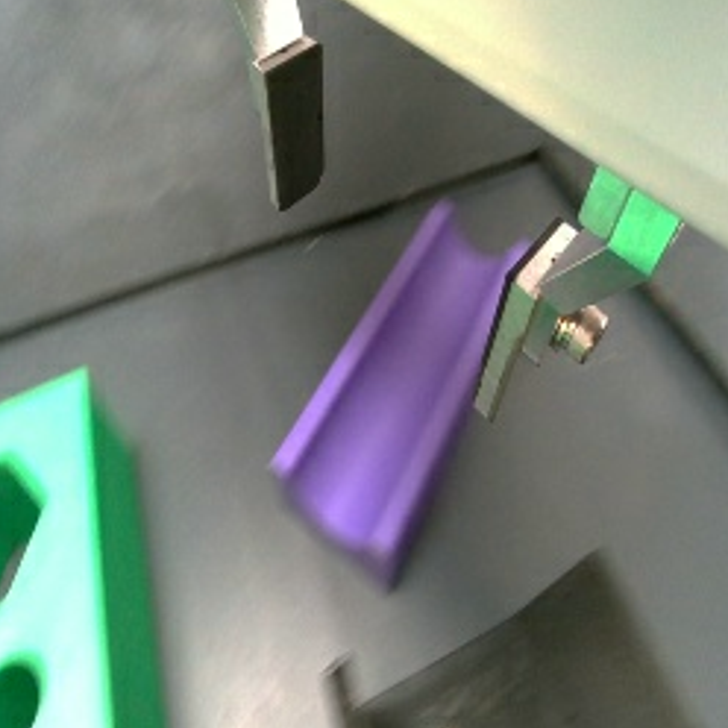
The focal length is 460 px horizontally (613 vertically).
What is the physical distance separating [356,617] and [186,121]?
0.230 meters

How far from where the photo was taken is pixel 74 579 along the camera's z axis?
15.5 centimetres

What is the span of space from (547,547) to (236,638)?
0.460ft

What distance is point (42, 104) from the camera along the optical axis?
0.833 ft

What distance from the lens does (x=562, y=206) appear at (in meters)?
0.316

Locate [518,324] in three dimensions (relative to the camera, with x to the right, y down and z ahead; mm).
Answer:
(39, -8, 117)

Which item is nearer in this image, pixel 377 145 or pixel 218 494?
pixel 218 494

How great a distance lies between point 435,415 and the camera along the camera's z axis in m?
0.201

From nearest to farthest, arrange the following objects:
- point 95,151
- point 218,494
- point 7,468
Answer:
point 7,468
point 218,494
point 95,151

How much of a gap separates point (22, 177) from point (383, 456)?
0.237m

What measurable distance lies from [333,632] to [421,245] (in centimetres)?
15.2

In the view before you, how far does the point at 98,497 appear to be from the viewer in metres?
0.174

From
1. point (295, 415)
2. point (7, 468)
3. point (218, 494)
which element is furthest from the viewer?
point (295, 415)

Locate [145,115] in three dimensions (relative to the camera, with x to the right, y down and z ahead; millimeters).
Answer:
(-129, -110, 267)

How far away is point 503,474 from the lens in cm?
22.6

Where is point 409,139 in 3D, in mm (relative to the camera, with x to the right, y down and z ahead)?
(30, -112, 307)

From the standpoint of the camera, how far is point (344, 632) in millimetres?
193

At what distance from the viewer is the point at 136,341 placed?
0.267 m

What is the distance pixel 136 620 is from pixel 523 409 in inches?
7.65

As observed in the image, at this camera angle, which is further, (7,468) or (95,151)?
(95,151)

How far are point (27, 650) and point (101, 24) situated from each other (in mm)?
244

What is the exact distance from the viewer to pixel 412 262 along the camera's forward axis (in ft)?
0.804

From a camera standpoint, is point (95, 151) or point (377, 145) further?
point (377, 145)
